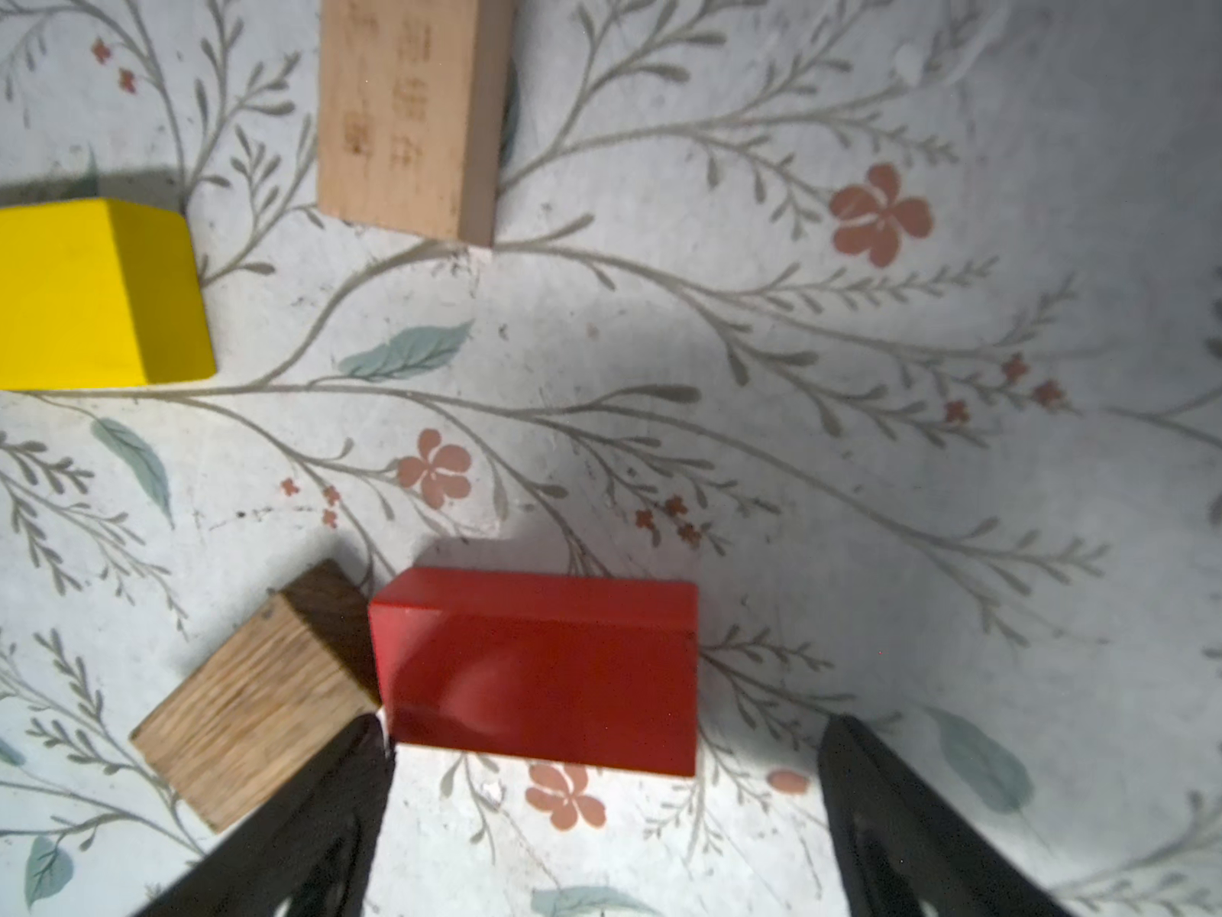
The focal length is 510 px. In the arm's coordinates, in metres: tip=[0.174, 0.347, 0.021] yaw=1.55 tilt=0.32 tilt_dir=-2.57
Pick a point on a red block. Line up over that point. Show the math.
Red block: at (522, 663)
Going straight down, the gripper lands at: (612, 743)
Gap right in the picture ~ -0.016 m
Gap up in the picture ~ 0.016 m
Picture right, in the arm's axes = (cos(yaw), sin(yaw)) = (cos(1.55), sin(1.55)) = (0.021, 1.000)
Picture up, in the arm's axes = (-sin(yaw), cos(yaw)) = (-1.000, 0.021)
Move = gap right * picture right + gap up * picture up = -0.016 * (0.021, 1.000) + 0.016 * (-1.000, 0.021) = (-0.016, -0.016) m
New position = tip + move = (0.174, 0.347) + (-0.016, -0.016) = (0.158, 0.331) m
Distance to move = sqrt((-0.016)**2 + (-0.016)**2) = 0.023 m
Lined up before moving (within 0.02 m)? 0.023 >= 0.02, so no
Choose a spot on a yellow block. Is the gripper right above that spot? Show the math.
Yellow block: at (49, 294)
Going straight down, the gripper lands at: (612, 743)
Gap right in the picture ~ -0.102 m
Gap up in the picture ~ 0.075 m
Picture right, in the arm's axes = (cos(yaw), sin(yaw)) = (cos(1.55), sin(1.55)) = (0.021, 1.000)
Picture up, in the arm's axes = (-sin(yaw), cos(yaw)) = (-1.000, 0.021)
Move = gap right * picture right + gap up * picture up = -0.102 * (0.021, 1.000) + 0.075 * (-1.000, 0.021) = (-0.077, -0.100) m
New position = tip + move = (0.174, 0.347) + (-0.077, -0.100) = (0.097, 0.247) m
Distance to move = sqrt((-0.077)**2 + (-0.100)**2) = 0.126 m
Lined up (within 0.02 m)? 0.126 >= 0.02, so no
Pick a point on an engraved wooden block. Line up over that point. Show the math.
Engraved wooden block: at (415, 59)
Going straight down, the gripper lands at: (612, 743)
Gap right in the picture ~ -0.029 m
Gap up in the picture ~ 0.104 m
Picture right, in the arm's axes = (cos(yaw), sin(yaw)) = (cos(1.55), sin(1.55)) = (0.021, 1.000)
Picture up, in the arm's axes = (-sin(yaw), cos(yaw)) = (-1.000, 0.021)
Move = gap right * picture right + gap up * picture up = -0.029 * (0.021, 1.000) + 0.104 * (-1.000, 0.021) = (-0.105, -0.027) m
New position = tip + move = (0.174, 0.347) + (-0.105, -0.027) = (0.069, 0.320) m
Distance to move = sqrt((-0.105)**2 + (-0.027)**2) = 0.108 m
Lined up before moving (within 0.02 m)? 0.108 >= 0.02, so no
